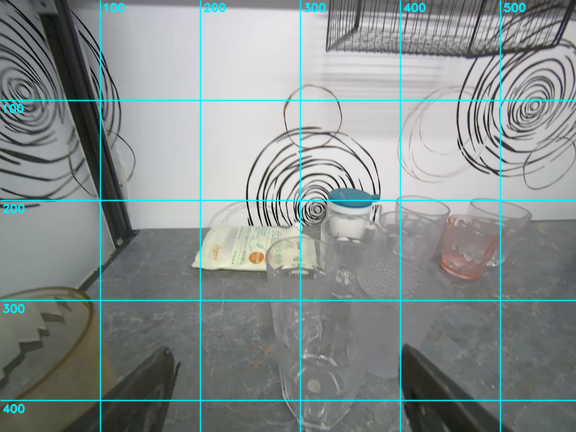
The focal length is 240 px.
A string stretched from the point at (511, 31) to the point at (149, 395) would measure 720 mm.
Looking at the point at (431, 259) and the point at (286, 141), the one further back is the point at (286, 141).
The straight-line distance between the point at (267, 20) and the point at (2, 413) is 528 mm.
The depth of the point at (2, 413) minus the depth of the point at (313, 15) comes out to -346 mm.
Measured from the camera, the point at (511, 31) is 466 mm away.
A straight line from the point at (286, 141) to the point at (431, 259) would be 356 mm long.
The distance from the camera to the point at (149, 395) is 76 mm.
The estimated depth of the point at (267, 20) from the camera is 435 mm.
